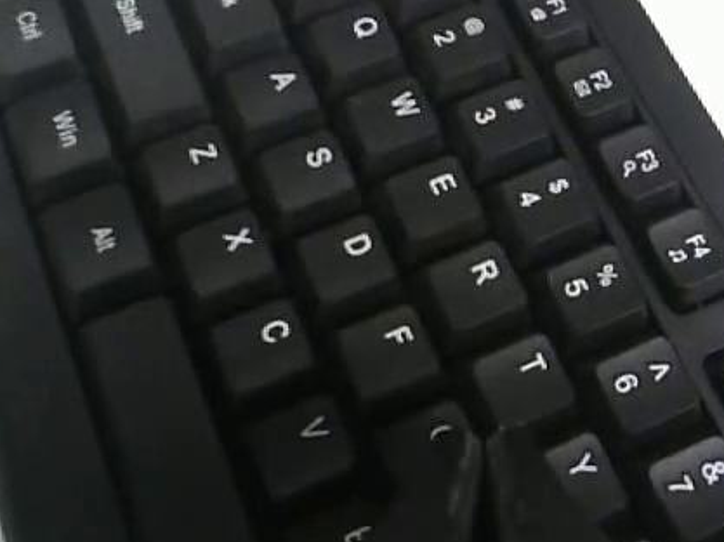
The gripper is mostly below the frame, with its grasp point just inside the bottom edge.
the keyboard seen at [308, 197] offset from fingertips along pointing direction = 2.0 in
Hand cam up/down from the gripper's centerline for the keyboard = Up
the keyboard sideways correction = 1.2 in to the left
